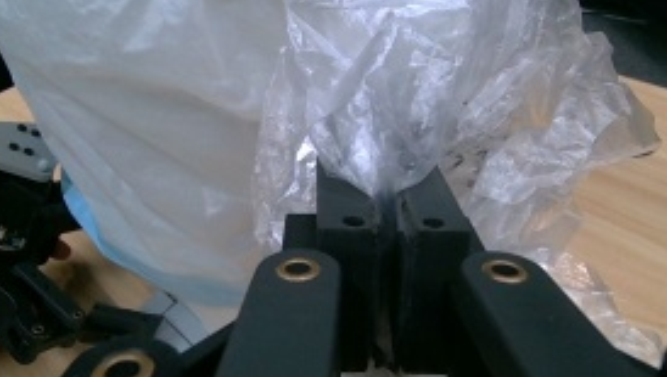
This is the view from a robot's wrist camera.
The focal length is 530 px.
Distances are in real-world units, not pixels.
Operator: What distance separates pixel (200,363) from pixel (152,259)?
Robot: 15.5 cm.
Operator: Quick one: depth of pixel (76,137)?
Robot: 16.9 cm.
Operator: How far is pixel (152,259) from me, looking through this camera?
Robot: 21.2 cm.
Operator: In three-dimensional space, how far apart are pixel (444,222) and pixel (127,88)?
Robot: 10.4 cm.
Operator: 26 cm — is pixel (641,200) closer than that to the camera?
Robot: No.
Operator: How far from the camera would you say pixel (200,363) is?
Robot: 6.7 cm.
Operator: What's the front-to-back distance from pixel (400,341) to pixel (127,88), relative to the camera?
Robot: 6.1 cm.
